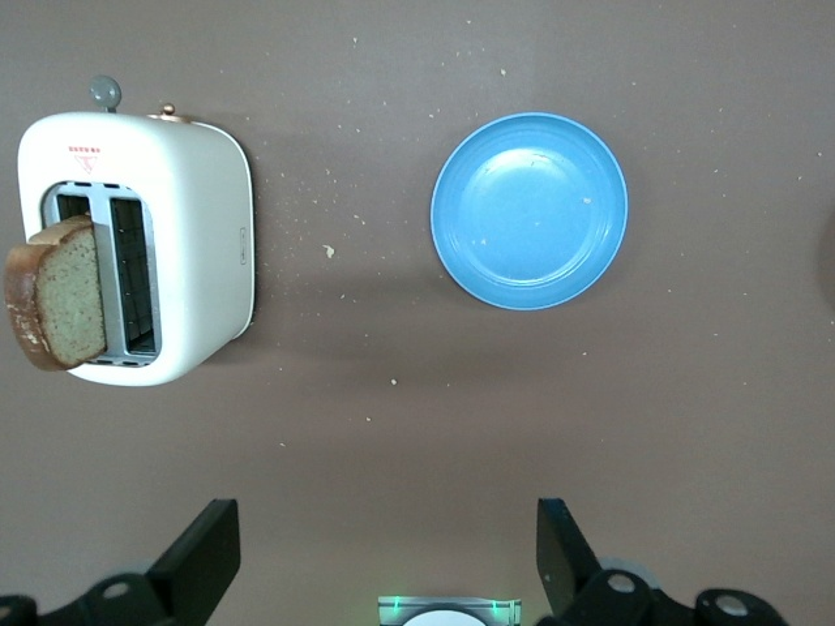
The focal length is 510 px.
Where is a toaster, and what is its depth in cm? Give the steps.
Location: (161, 181)
Edges: (106, 103), (191, 368)
Apparent size = sqrt((191 - 106)**2 + (368 - 103)**2) = 278 px
Real size ~ 22.1 cm
Depth = focal length * real size / apparent size = 510 * 22.1 / 278 = 40.5 cm
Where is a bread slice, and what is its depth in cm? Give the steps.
Location: (54, 287)
Edges: (45, 230), (61, 370)
Apparent size = sqrt((61 - 45)**2 + (370 - 230)**2) = 141 px
Real size ~ 10.2 cm
Depth = focal length * real size / apparent size = 510 * 10.2 / 141 = 36.9 cm
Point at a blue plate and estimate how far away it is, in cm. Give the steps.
Location: (529, 198)
Edges: (529, 112), (529, 309)
Apparent size = 309 - 112 = 197 px
Real size ~ 19.8 cm
Depth = focal length * real size / apparent size = 510 * 19.8 / 197 = 51.3 cm
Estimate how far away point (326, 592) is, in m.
0.688
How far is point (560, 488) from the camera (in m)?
0.629
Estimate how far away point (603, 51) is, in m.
0.489
